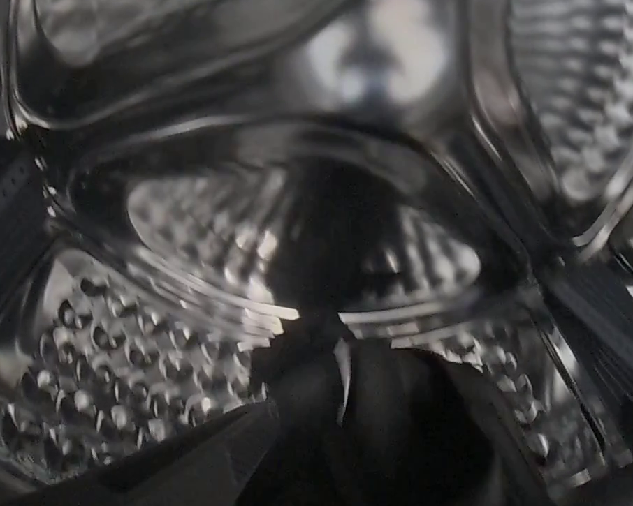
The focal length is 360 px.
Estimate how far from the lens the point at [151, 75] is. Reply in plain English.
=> That's 20.0 centimetres.
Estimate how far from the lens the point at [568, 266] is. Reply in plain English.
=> That's 24.3 centimetres.
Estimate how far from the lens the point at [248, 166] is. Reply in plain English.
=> That's 24.0 centimetres.
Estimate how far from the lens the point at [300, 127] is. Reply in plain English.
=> That's 21.5 centimetres.
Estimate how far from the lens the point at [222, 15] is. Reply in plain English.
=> That's 17.2 centimetres.
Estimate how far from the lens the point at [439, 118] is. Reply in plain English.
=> That's 19.8 centimetres.
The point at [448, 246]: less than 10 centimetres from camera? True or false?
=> False.
